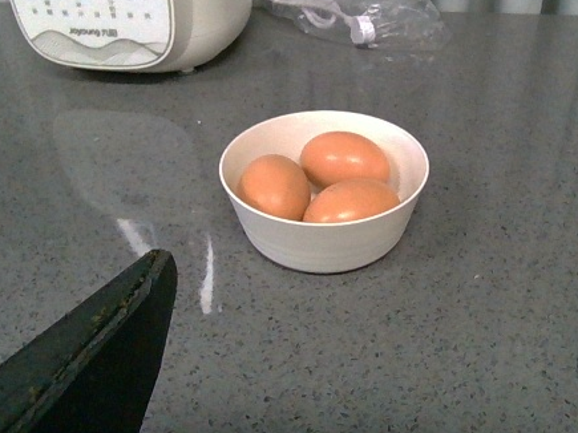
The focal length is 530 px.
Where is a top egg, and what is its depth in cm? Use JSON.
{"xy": [338, 156], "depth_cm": 32.5}
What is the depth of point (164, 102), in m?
0.472
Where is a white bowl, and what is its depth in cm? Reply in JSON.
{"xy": [302, 246], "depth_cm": 26.9}
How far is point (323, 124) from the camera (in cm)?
35.1
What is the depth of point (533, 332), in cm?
25.8
